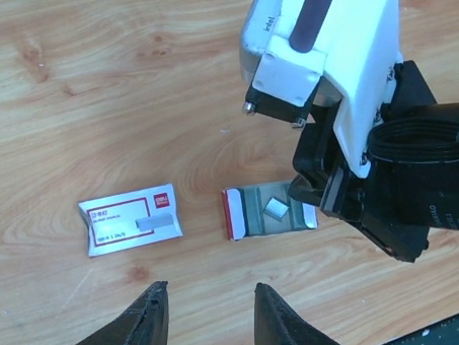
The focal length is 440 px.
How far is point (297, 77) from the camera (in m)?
0.14
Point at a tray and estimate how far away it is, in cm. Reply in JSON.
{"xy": [253, 213], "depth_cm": 33.4}
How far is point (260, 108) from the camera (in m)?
0.17
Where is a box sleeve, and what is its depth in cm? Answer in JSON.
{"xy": [130, 219], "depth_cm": 30.8}
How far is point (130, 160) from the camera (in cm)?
32.2
